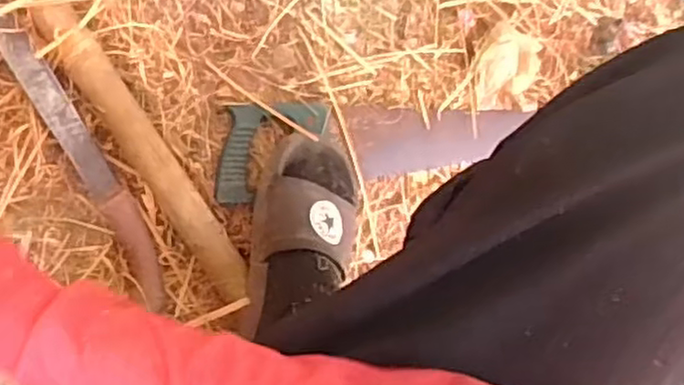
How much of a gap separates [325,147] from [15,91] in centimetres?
31.4

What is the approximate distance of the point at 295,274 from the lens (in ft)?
2.103

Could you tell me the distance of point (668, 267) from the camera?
0.364 metres

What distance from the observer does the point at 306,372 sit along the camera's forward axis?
36.7 centimetres

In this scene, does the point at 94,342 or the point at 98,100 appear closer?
the point at 94,342

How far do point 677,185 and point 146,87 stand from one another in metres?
0.480

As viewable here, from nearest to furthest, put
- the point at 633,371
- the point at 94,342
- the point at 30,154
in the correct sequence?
the point at 94,342 → the point at 633,371 → the point at 30,154

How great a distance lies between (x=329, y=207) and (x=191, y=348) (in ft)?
1.073

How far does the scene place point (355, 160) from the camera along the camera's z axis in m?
0.734

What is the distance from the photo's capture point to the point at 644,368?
0.384 m

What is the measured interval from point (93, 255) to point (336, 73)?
317mm

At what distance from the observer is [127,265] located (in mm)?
658

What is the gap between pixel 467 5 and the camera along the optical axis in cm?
77.8

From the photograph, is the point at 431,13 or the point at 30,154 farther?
the point at 431,13

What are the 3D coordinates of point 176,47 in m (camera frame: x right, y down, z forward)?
(-0.172, -0.150, 0.695)

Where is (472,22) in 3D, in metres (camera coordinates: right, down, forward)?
(0.134, -0.183, 0.779)

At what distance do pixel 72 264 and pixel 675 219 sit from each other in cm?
52.1

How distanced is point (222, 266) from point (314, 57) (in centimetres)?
23.7

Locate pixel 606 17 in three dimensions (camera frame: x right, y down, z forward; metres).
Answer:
(0.283, -0.194, 0.832)

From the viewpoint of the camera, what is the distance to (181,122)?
2.238 ft

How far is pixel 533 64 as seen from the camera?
77.1 centimetres

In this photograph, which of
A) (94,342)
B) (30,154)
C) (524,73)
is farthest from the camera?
(524,73)
